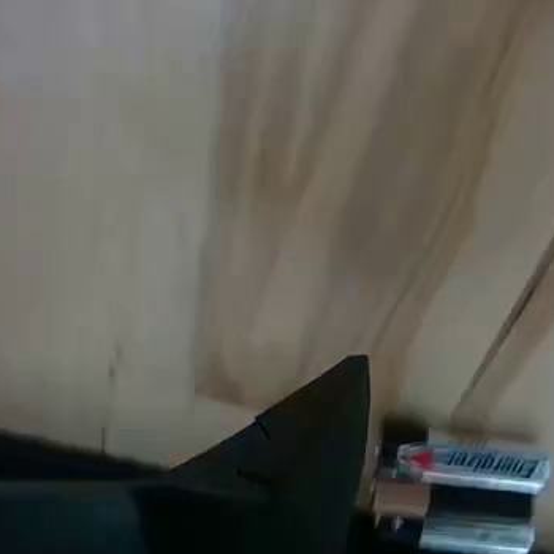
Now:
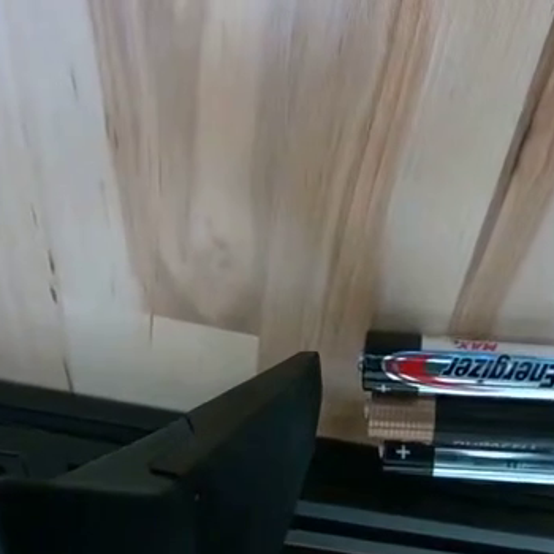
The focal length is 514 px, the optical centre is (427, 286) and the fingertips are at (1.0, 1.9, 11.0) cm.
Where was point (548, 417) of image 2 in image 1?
[520, 501]
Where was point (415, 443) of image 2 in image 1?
[409, 519]
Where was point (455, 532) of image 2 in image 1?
out of view
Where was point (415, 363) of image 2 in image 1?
[423, 454]
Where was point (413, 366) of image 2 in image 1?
[421, 457]
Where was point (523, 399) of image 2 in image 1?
[500, 491]
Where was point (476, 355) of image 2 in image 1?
[471, 450]
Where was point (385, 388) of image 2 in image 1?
[395, 473]
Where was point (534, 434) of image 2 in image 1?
[507, 515]
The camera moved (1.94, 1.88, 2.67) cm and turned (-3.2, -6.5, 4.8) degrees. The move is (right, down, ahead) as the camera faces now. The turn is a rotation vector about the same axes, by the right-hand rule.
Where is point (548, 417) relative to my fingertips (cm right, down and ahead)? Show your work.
In image 1: (520, 501)
Lens distortion: small
Without the rotation = (520, 501) rotated by (3.2, 6.5, -4.8) degrees = (596, 463)
Disparity in x = 596 - 548 = 48 px
Pixels from centre = 596 - 427 = 169 px
Depth = (focal length × move right - pixels from centre × move ahead) / disparity = (514 × 1.94 - 169 × 2.67) / 48 = (997.16 - 451.23) / 48 = 545.93 / 48 = 11.4 cm
Right of the camera = (x - centre x) × depth / focal length = (548 - 427) × 11.4 / 514 = 2.7 cm
Down from the camera = (y - centre y) × depth / focal length = (417 - 286) × 11.4 / 514 = 2.9 cm
Offset = (right, down, depth) - fingertips = (2.7, 2.9, 11.4) - (1.0, 1.9, 11.0) = (1.7, 1.0, 0.4) cm
Is that point where the fingertips would close? maybe
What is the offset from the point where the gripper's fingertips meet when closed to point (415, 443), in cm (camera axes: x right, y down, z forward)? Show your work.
In image 1: (409, 519)
Lens distortion: small
Without the rotation = (409, 519) rotated by (3.2, 6.5, -4.8) degrees = (485, 484)
Disparity in x = 485 - 415 = 70 px
Pixels from centre = 485 - 427 = 58 px
Depth = (focal length × move right - pixels from centre × move ahead) / disparity = (514 × 1.94 - 58 × 2.67) / 70 = (997.16 - 154.86) / 70 = 842.3 / 70 = 12.0 cm
Right of the camera = (x - centre x) × depth / focal length = (415 - 427) × 12.0 / 514 = -0.3 cm
Down from the camera = (y - centre y) × depth / focal length = (443 - 286) × 12.0 / 514 = 3.7 cm
Offset = (right, down, depth) - fingertips = (-0.3, 3.7, 12.0) - (1.0, 1.9, 11.0) = (-1.3, 1.8, 1.0) cm
Is that point where the fingertips would close? no
